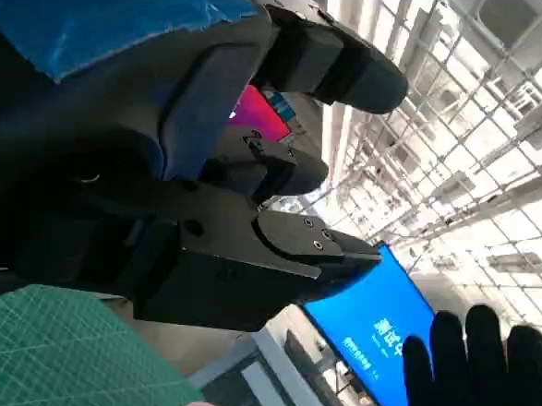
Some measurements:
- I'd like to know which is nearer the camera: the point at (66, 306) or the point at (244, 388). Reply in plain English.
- Going with the point at (66, 306).
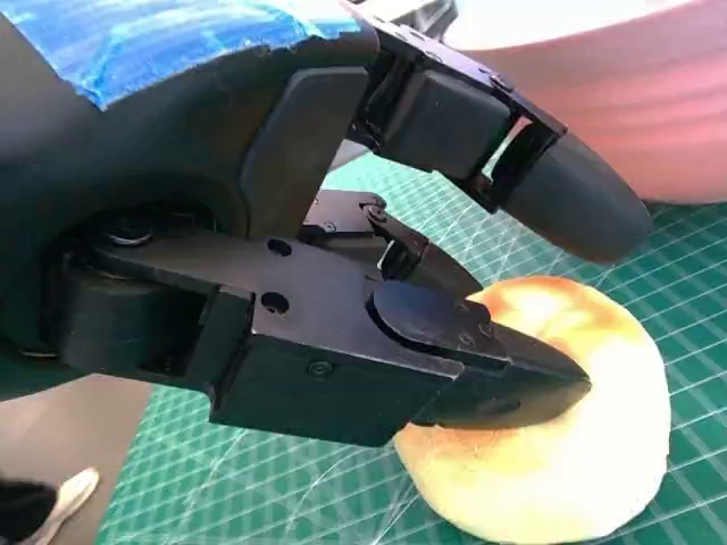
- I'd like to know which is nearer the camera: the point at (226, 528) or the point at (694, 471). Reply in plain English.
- Going with the point at (694, 471).
